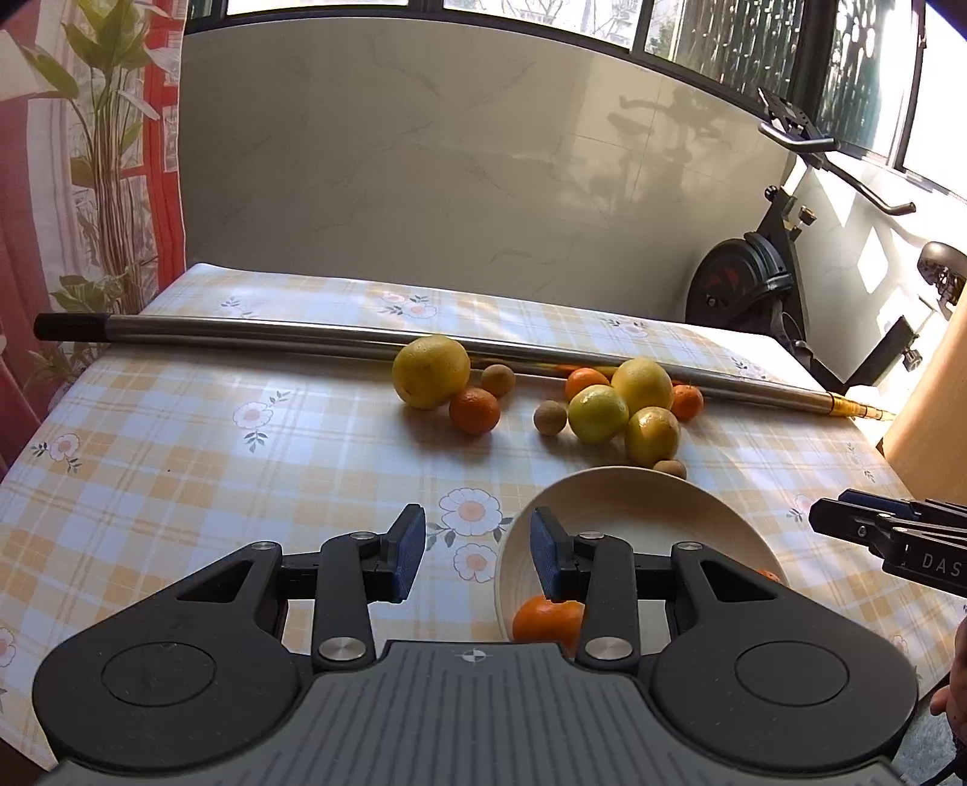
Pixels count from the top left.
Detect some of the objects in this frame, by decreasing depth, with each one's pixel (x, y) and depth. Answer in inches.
black exercise bike: [752, 283], 44.7 in
orange fruit: [688, 402], 15.5 in
orange fruit: [579, 379], 14.8 in
long metal pole: [310, 338], 14.8 in
orange fruit: [473, 411], 12.8 in
large yellow pomelo: [428, 371], 12.8 in
white round plate: [652, 511], 11.5 in

